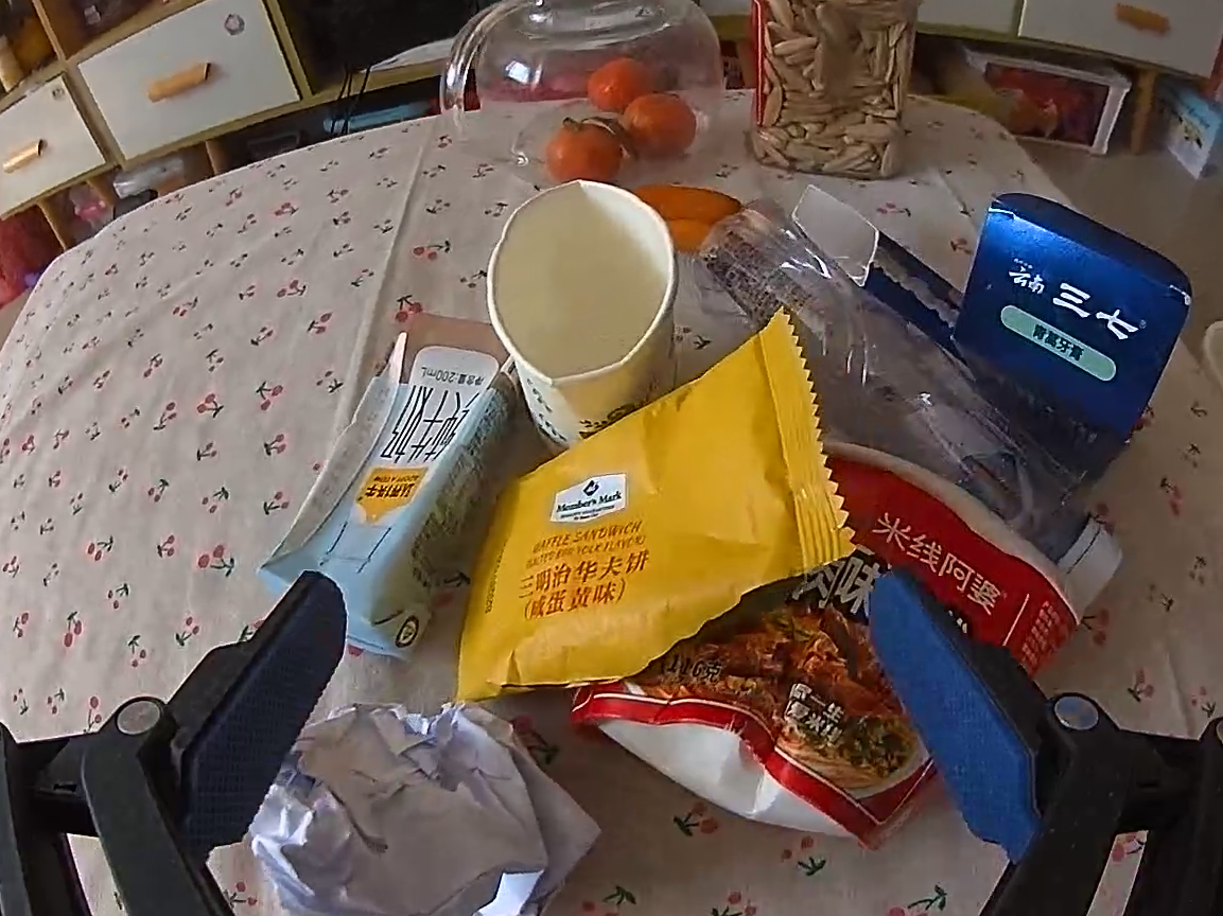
### When the red noodle packet near (845, 650) is dragged toward the photo's centre, which side of it leads, right or left?
left

### Sweeping a sheet leftward across the whole view, which ends up covered last: the paper cup or the red noodle packet near (845, 650)?
the paper cup

### Measuring in pixels up from the bottom edge of the photo, is the red noodle packet near (845, 650) at a greater height than the paper cup?
no

